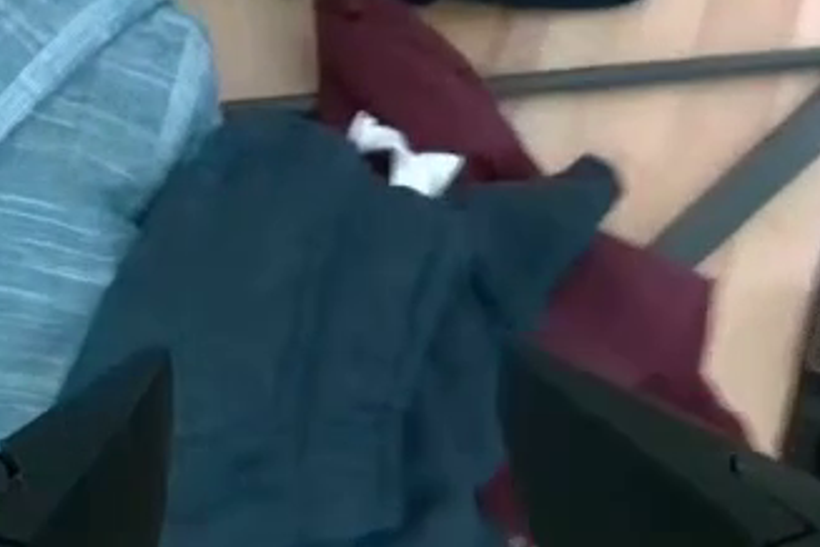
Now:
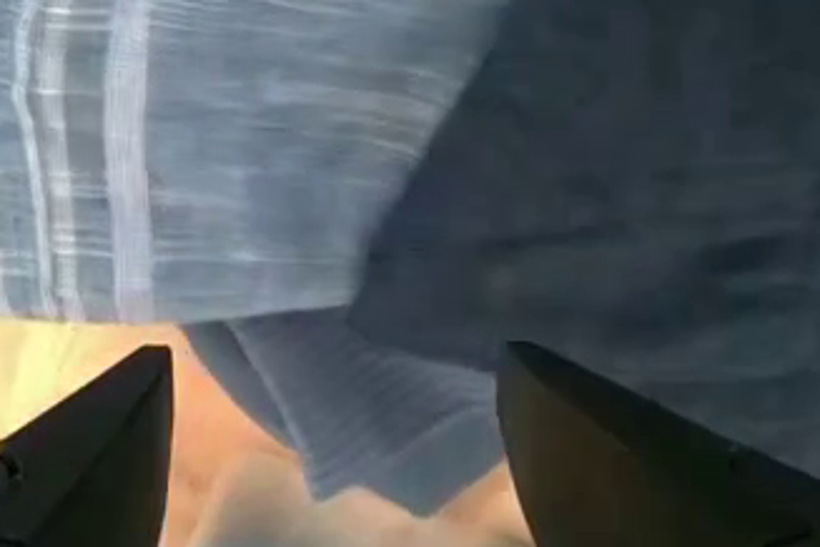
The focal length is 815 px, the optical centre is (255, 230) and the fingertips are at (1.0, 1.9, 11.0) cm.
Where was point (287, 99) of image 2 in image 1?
out of view
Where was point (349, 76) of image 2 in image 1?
[3, 363]
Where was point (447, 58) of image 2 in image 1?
[61, 349]
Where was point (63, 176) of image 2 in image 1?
out of view
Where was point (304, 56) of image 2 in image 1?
out of view
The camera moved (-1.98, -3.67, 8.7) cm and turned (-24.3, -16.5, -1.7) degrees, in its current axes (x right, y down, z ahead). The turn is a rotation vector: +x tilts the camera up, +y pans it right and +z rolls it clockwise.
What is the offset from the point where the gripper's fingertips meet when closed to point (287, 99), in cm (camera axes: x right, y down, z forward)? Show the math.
Same point in image 1: out of view, so can't triangulate
Depth by eye ≈ 15.1 cm
Right of the camera = (x − centre x) × depth ÷ focal length = (287 − 255) × 15.1 ÷ 815 = 0.6 cm
Down from the camera = (y − centre y) × depth ÷ focal length = (99 − 230) × 15.1 ÷ 815 = -2.4 cm
Offset = (right, down, depth) − fingertips = (0.6, -2.4, 15.1) − (1.0, 1.9, 11.0) = (-0.4, -4.3, 4.1) cm
Is that point where the fingertips would close? no
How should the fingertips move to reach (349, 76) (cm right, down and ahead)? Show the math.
Same point in image 1: (3, 363)
Lens distortion: small
With the camera's turn undone = (3, 363) rotated by (24.3, 16.5, 1.7) degrees = (247, 7)
Disparity in x = 247 − 349 = -102 px
Pixels from centre = 247 − 255 = -8 px
Depth = (focal length × move right − pixels from centre × move ahead) ÷ disparity = (815 × (-1.98) − (-8) × 8.7) ÷ (-102) = (-1613.7 − (-69.6)) ÷ (-102) = -1544.1 ÷ (-102) = 15.1 cm
Right of the camera = (x − centre x) × depth ÷ focal length = (349 − 255) × 15.1 ÷ 815 = 1.7 cm
Down from the camera = (y − centre y) × depth ÷ focal length = (76 − 230) × 15.1 ÷ 815 = -2.9 cm
Offset = (right, down, depth) − fingertips = (1.7, -2.9, 15.1) − (1.0, 1.9, 11.0) = (0.7, -4.8, 4.1) cm
Is that point where the fingertips would close? no
